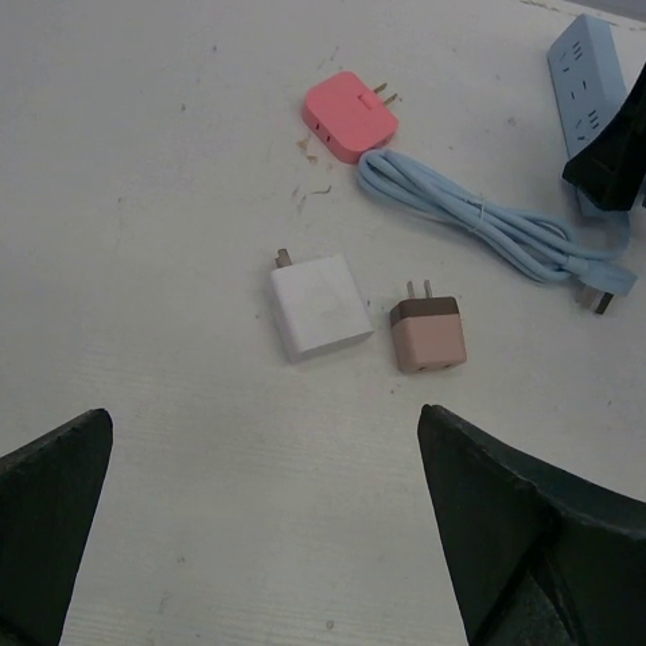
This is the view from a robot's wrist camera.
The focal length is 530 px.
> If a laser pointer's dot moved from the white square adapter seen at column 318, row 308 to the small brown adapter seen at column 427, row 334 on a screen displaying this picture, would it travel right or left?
Right
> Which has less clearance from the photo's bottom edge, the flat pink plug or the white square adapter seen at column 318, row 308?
The white square adapter
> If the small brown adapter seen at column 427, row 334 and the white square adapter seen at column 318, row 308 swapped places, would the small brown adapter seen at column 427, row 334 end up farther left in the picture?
Yes
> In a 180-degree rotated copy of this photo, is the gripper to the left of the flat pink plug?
No
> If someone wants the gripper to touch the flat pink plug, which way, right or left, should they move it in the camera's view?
Right
